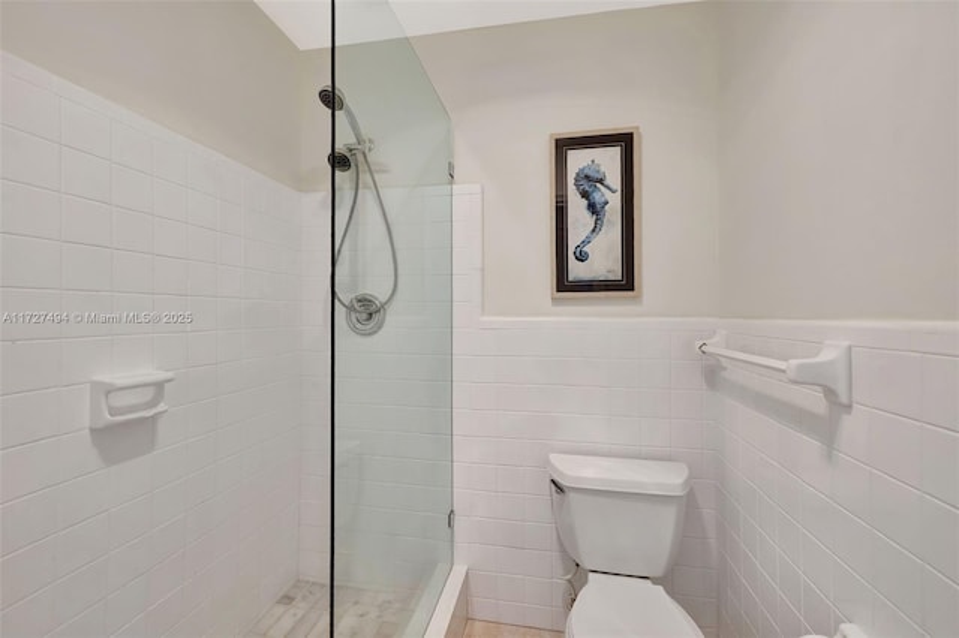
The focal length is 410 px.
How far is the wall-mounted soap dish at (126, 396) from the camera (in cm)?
109.5
